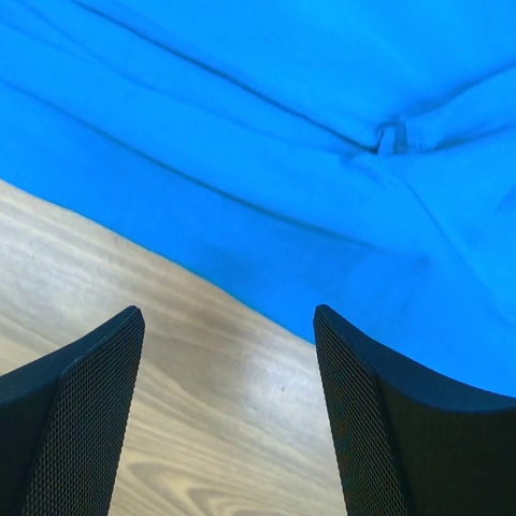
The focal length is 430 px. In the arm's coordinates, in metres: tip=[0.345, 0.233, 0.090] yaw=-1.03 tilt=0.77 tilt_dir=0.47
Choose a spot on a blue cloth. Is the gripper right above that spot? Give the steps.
Blue cloth: pixel (370, 158)
Going straight down, the gripper lands at: (223, 286)
Gap right in the image ≈ 0.067 m
Gap up in the image ≈ 0.060 m
Image right, in the arm's axes = (cos(yaw), sin(yaw)) = (cos(-1.03), sin(-1.03)) = (0.515, -0.857)
Image up, in the arm's axes = (-sin(yaw), cos(yaw)) = (0.857, 0.515)
Move = gap right × image right + gap up × image up = 0.067 × (0.515, -0.857) + 0.060 × (0.857, 0.515) = (0.086, -0.027) m
New position = tip + move = (0.345, 0.233) + (0.086, -0.027) = (0.431, 0.206) m
Length of the move = √(0.086² + (-0.027)²) = 0.090 m
Lined up (within 0.02 m)? 0.090 ≥ 0.02, so no
